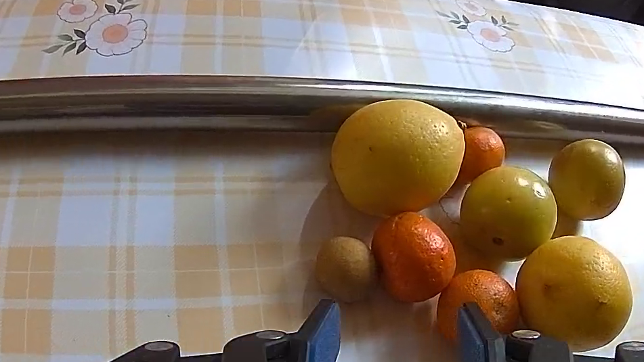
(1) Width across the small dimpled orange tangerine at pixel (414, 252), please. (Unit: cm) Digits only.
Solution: 3.2
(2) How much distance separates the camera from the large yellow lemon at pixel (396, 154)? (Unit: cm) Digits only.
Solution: 21.5
